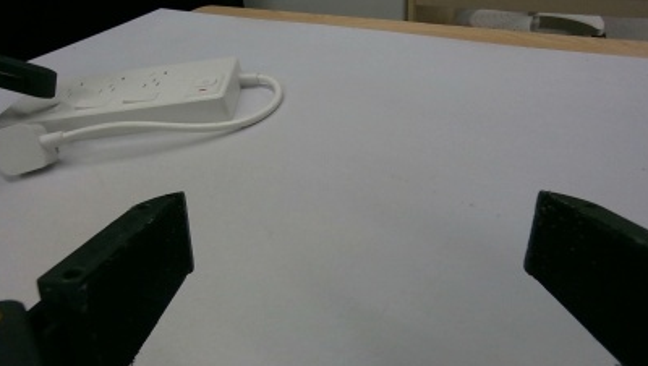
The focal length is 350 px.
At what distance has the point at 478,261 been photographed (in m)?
0.173

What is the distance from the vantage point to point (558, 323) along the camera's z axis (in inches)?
5.76

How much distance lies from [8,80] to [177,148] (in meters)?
0.145

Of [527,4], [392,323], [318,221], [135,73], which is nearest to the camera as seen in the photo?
[392,323]

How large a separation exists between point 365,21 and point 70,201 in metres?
0.404

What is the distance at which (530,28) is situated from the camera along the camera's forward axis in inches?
58.62

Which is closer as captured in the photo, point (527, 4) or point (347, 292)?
point (347, 292)

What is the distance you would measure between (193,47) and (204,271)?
0.366 metres

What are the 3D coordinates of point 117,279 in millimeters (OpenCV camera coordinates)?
(-40, 18, 67)

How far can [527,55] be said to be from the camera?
0.328m

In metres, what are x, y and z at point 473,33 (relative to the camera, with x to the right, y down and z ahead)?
(0.173, -0.173, 0.402)

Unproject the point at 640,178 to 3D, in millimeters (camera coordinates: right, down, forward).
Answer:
(180, -2, 198)

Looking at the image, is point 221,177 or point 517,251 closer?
point 517,251

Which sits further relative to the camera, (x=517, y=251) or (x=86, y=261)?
(x=517, y=251)

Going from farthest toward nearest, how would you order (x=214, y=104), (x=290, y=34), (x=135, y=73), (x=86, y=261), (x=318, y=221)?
(x=290, y=34) → (x=135, y=73) → (x=214, y=104) → (x=318, y=221) → (x=86, y=261)

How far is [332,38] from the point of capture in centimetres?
42.0

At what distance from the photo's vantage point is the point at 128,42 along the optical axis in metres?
0.507

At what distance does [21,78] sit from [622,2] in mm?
1399

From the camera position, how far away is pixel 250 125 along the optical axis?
29.4 cm

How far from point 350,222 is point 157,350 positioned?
0.113 meters

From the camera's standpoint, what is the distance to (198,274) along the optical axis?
0.615ft

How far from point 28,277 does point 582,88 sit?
0.402m

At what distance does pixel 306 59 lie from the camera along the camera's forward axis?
382mm
